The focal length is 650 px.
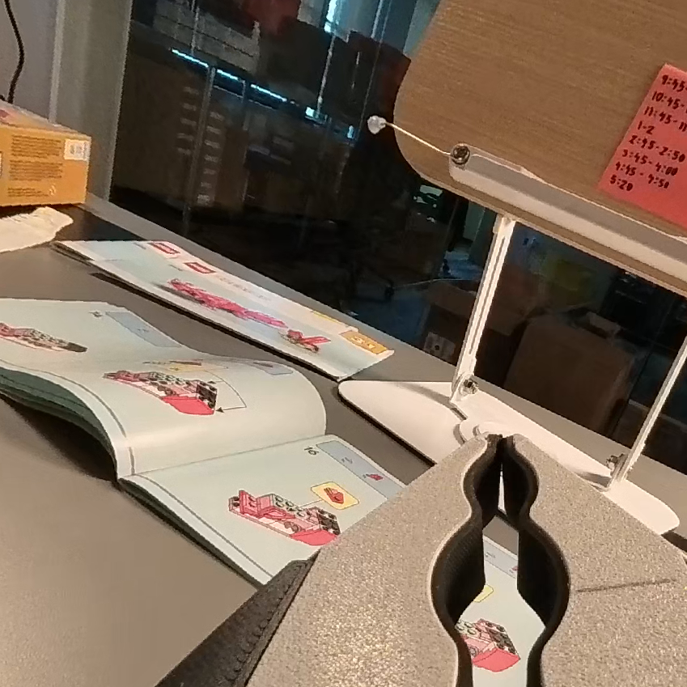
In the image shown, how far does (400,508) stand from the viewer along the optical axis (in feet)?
0.345

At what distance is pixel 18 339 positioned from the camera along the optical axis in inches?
15.59

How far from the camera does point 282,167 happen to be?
15.292 feet

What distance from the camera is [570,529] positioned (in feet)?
0.305

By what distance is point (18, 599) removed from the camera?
0.215 m

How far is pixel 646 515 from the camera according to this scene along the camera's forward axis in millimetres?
402

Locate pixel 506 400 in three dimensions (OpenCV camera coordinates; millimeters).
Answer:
(148, 53, 571)

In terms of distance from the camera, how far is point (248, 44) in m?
4.233

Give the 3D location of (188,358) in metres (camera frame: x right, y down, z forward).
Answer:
(-0.083, 0.016, 0.421)

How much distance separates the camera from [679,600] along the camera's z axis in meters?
0.075

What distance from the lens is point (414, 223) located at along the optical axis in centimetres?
454.4
